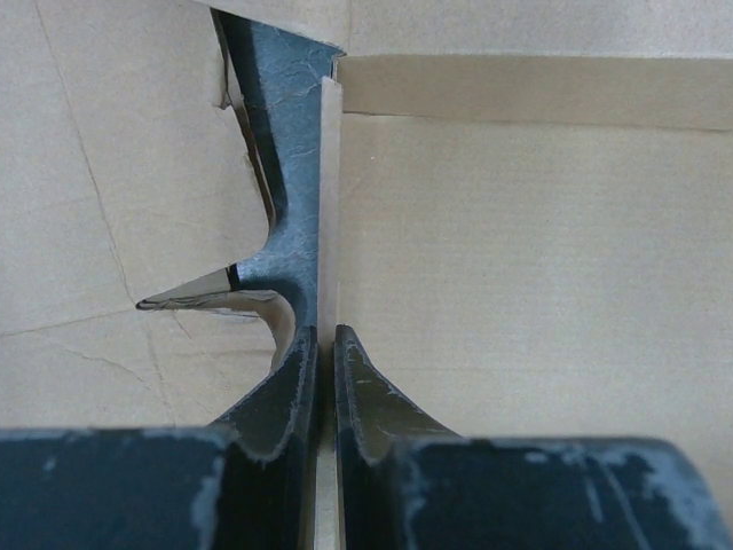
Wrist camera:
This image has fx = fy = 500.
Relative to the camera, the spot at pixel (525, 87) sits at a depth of 16.8 cm.
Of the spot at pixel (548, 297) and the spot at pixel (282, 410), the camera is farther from the spot at pixel (548, 297).
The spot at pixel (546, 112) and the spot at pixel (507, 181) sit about 2.6 cm from each other.
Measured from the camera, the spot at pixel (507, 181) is 18.4 cm away.
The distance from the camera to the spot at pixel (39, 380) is 17.5 cm.
